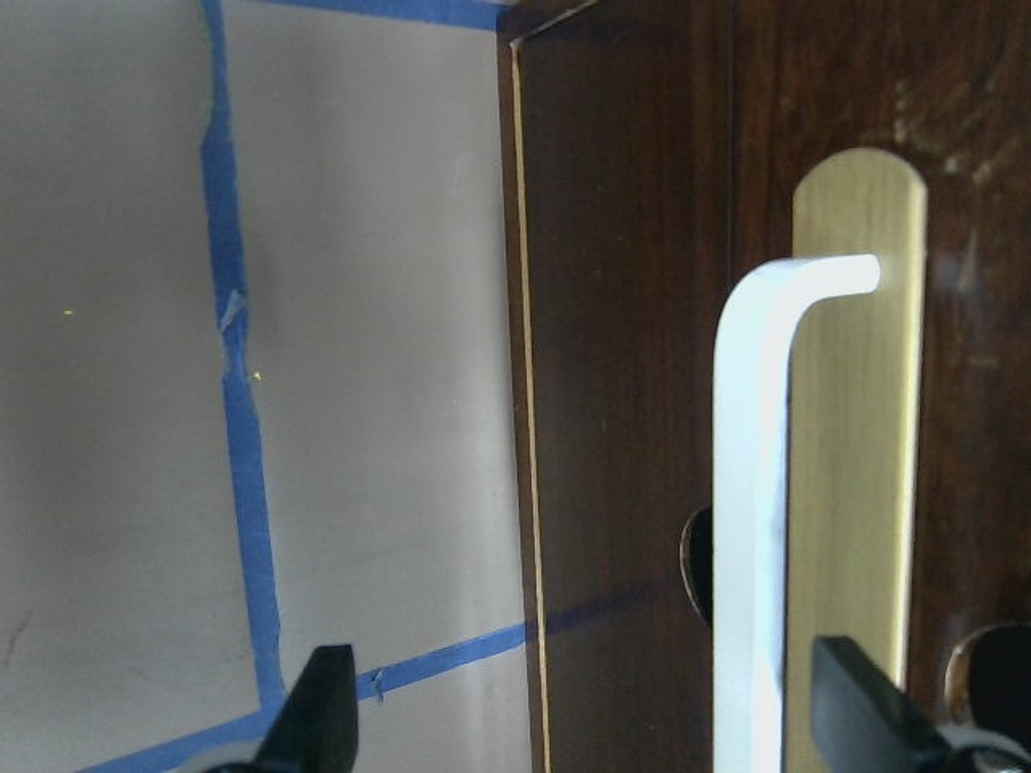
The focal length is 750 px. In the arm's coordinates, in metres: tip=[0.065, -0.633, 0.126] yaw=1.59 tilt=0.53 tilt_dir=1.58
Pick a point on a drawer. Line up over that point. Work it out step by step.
Drawer: at (645, 322)
Going straight down, the gripper lands at: (374, 513)
Offset right in the image ≈ 0.056 m
Offset up in the image ≈ 0.069 m
Image right, in the arm's axes = (cos(yaw), sin(yaw)) = (cos(1.59), sin(1.59)) = (-0.019, 1.000)
Image up, in the arm's axes = (-sin(yaw), cos(yaw)) = (-1.000, -0.019)
Move = offset right × image right + offset up × image up = 0.056 × (-0.019, 1.000) + 0.069 × (-1.000, -0.019) = (-0.070, 0.055) m
Goal = tip + move = (0.065, -0.633) + (-0.070, 0.055) = (-0.005, -0.578) m
Distance to move = √((-0.070)² + 0.055²) = 0.089 m
Lined up to begin with (within 0.02 m)? 0.089 ≥ 0.02, so no
